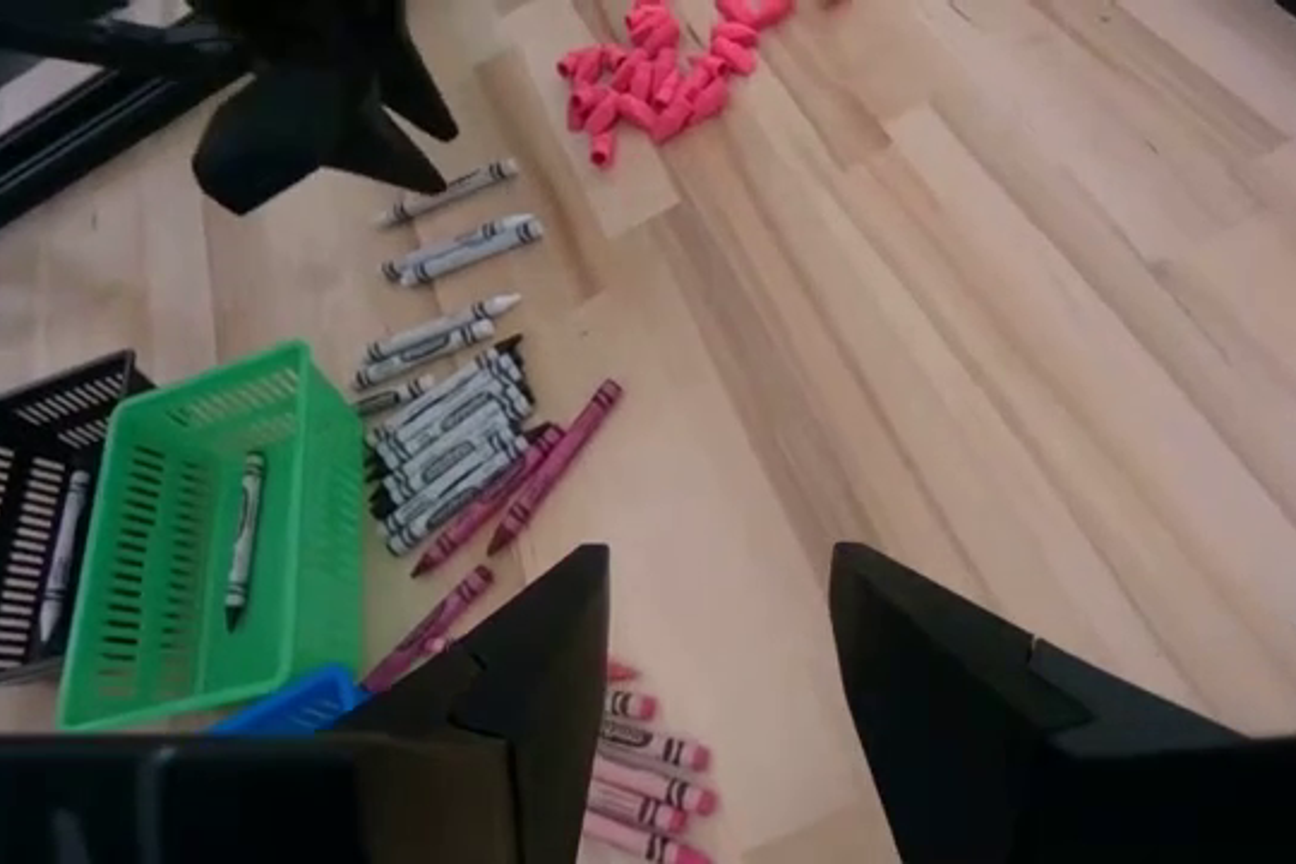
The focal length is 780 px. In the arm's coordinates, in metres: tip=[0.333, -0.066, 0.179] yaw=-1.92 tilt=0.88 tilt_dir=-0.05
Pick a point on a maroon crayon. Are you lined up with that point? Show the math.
Maroon crayon: pixel (550, 471)
Going straight down, the gripper lands at: (863, 723)
Offset right in the picture ≈ -0.118 m
Offset up in the picture ≈ 0.106 m
Picture right, in the arm's axes = (cos(yaw), sin(yaw)) = (cos(-1.92), sin(-1.92)) = (-0.342, -0.940)
Picture up, in the arm's axes = (-sin(yaw), cos(yaw)) = (0.940, -0.342)
Move = offset right × picture right + offset up × picture up = -0.118 × (-0.342, -0.940) + 0.106 × (0.940, -0.342) = (0.140, 0.075) m
New position = tip + move = (0.333, -0.066) + (0.140, 0.075) = (0.473, 0.009) m
Distance to move = √(0.140² + 0.075²) = 0.159 m
Lined up (within 0.02 m)? 0.159 ≥ 0.02, so no
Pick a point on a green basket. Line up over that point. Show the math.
Green basket: pixel (162, 663)
Going straight down, the gripper lands at: (863, 723)
Offset right in the picture ≈ -0.302 m
Offset up in the picture ≈ 0.033 m
Picture right, in the arm's axes = (cos(yaw), sin(yaw)) = (cos(-1.92), sin(-1.92)) = (-0.342, -0.940)
Picture up, in the arm's axes = (-sin(yaw), cos(yaw)) = (0.940, -0.342)
Move = offset right × picture right + offset up × picture up = -0.302 × (-0.342, -0.940) + 0.033 × (0.940, -0.342) = (0.134, 0.273) m
New position = tip + move = (0.333, -0.066) + (0.134, 0.273) = (0.467, 0.207) m
Distance to move = √(0.134² + 0.273²) = 0.304 m
Lined up already (within 0.02 m)? 0.304 ≥ 0.02, so no
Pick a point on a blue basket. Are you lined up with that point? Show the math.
Blue basket: pixel (315, 699)
Going straight down, the gripper lands at: (863, 723)
Offset right in the picture ≈ -0.187 m
Offset up in the picture ≈ 0.008 m
Picture right, in the arm's axes = (cos(yaw), sin(yaw)) = (cos(-1.92), sin(-1.92)) = (-0.342, -0.940)
Picture up, in the arm's axes = (-sin(yaw), cos(yaw)) = (0.940, -0.342)
Move = offset right × picture right + offset up × picture up = -0.187 × (-0.342, -0.940) + 0.008 × (0.940, -0.342) = (0.071, 0.173) m
New position = tip + move = (0.333, -0.066) + (0.071, 0.173) = (0.404, 0.107) m
Distance to move = √(0.071² + 0.173²) = 0.187 m
Lined up (within 0.02 m)? 0.187 ≥ 0.02, so no
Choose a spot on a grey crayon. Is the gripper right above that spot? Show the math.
Grey crayon: pixel (481, 178)
Going straight down, the gripper lands at: (863, 723)
Offset right in the picture ≈ -0.171 m
Offset up in the picture ≈ 0.288 m
Picture right, in the arm's axes = (cos(yaw), sin(yaw)) = (cos(-1.92), sin(-1.92)) = (-0.342, -0.940)
Picture up, in the arm's axes = (-sin(yaw), cos(yaw)) = (0.940, -0.342)
Move = offset right × picture right + offset up × picture up = -0.171 × (-0.342, -0.940) + 0.288 × (0.940, -0.342) = (0.329, 0.062) m
New position = tip + move = (0.333, -0.066) + (0.329, 0.062) = (0.662, -0.004) m
Distance to move = √(0.329² + 0.062²) = 0.335 m
Lined up (within 0.02 m)? 0.335 ≥ 0.02, so no
